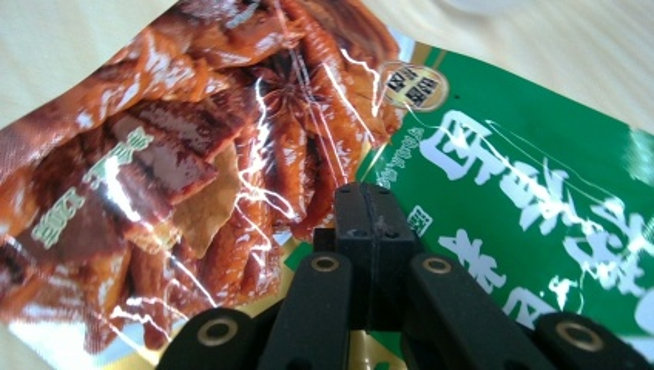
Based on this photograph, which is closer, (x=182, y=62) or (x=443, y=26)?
(x=182, y=62)

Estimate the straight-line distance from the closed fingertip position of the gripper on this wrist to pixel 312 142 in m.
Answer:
0.03

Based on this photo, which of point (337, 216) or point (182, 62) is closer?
point (337, 216)

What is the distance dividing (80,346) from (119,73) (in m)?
0.09

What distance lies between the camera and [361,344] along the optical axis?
8.2cm

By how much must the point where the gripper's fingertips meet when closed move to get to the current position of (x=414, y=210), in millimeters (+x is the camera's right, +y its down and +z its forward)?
(21, 2, 3)

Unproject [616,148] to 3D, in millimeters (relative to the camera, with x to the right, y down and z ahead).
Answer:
(107, -13, 123)

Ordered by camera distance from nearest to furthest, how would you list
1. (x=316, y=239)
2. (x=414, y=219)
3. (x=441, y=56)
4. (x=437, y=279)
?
(x=437, y=279) → (x=316, y=239) → (x=414, y=219) → (x=441, y=56)

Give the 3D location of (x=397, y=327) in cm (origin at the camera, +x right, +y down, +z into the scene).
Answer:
(1.6, 3.3, 7.7)

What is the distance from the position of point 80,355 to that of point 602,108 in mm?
197

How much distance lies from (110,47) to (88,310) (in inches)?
3.91

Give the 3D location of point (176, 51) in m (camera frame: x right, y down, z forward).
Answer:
(-0.054, -0.048, 0.121)

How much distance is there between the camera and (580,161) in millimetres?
121

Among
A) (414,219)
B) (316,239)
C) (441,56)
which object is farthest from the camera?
(441,56)

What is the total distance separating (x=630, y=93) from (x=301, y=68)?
0.13m

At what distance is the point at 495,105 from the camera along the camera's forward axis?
12.8cm

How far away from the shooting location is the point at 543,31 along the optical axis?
0.14 m

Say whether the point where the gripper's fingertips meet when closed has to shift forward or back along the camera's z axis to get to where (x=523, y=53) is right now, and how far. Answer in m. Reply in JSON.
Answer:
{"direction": "forward", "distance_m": 0.025}

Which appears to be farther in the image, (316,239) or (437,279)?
(316,239)

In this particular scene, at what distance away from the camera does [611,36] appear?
0.14 m

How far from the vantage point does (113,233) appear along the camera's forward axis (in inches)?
3.75

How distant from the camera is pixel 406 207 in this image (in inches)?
4.54

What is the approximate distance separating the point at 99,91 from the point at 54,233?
5.0cm

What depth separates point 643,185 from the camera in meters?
0.12

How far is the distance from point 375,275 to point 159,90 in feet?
0.31

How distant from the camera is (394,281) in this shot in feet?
0.24

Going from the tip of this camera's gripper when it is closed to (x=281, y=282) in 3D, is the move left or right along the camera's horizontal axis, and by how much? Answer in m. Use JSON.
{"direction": "left", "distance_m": 0.023}
